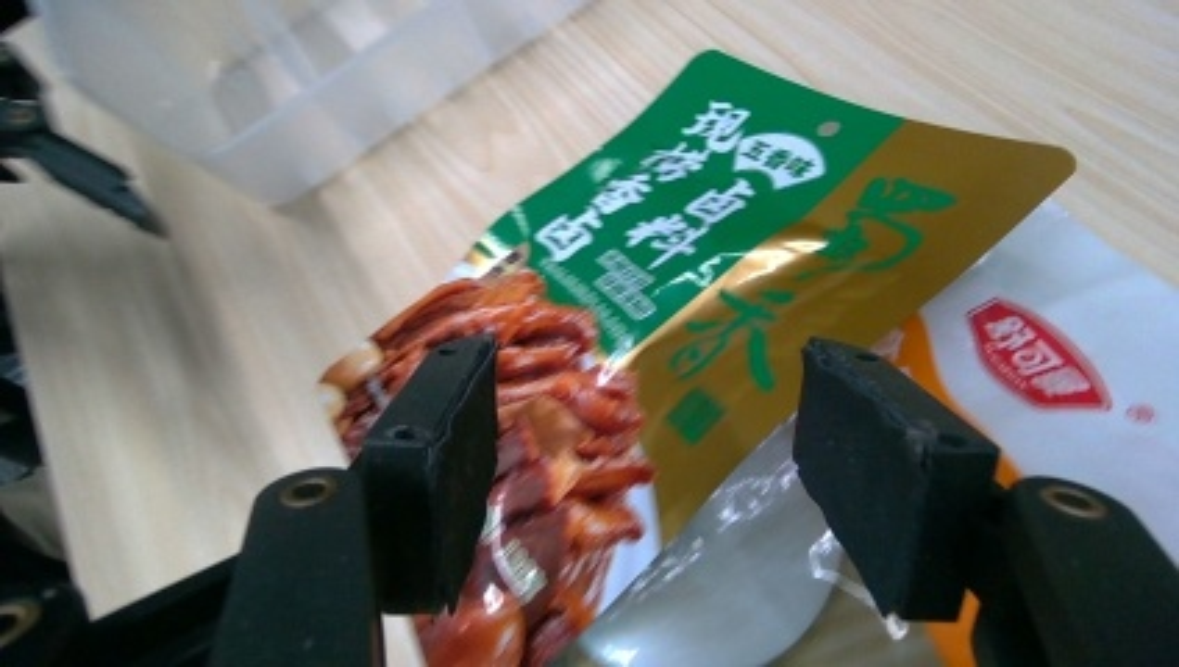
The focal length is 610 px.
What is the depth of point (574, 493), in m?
0.175
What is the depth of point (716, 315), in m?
0.190
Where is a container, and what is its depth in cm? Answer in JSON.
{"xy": [268, 84], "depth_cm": 33.5}
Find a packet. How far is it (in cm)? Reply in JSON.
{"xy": [779, 212], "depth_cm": 20.9}
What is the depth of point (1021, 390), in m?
0.167
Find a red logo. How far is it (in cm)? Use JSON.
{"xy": [1033, 359], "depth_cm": 17.3}
